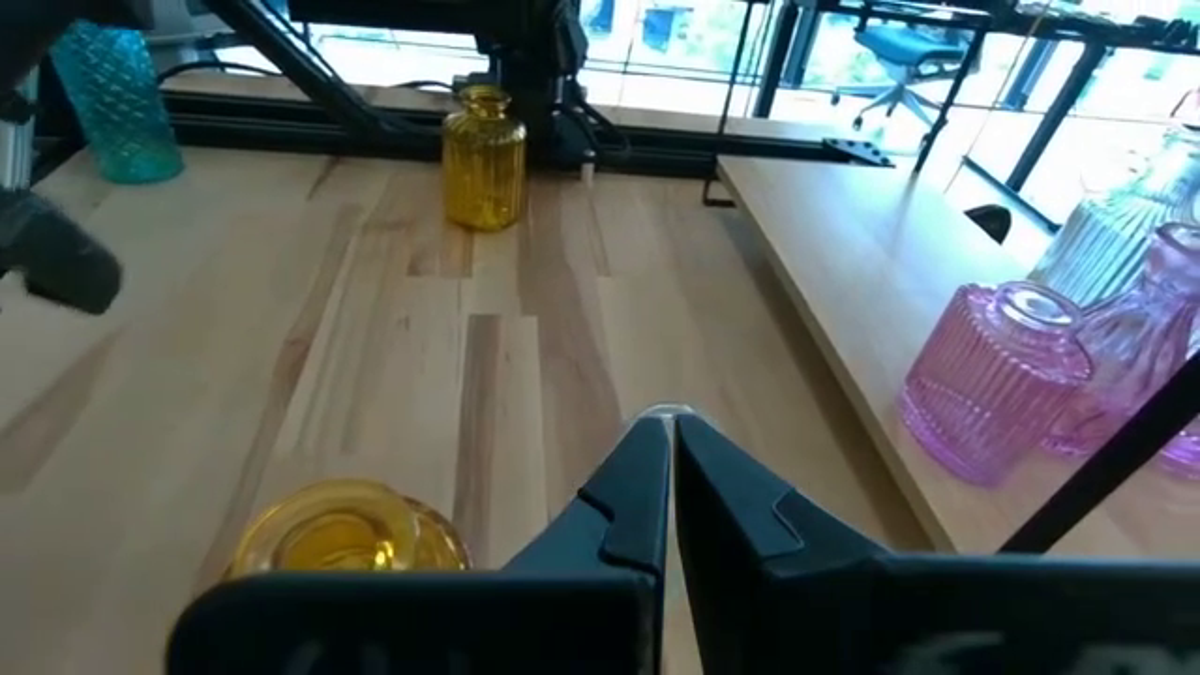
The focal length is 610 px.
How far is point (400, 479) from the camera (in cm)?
29.1
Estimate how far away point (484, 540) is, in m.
0.272
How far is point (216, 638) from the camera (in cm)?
3.6
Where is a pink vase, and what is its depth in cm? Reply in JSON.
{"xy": [1002, 368], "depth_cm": 25.0}
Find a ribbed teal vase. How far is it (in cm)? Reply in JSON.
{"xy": [98, 55], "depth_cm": 41.4}
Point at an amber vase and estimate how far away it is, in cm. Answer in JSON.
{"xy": [480, 132], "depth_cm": 43.1}
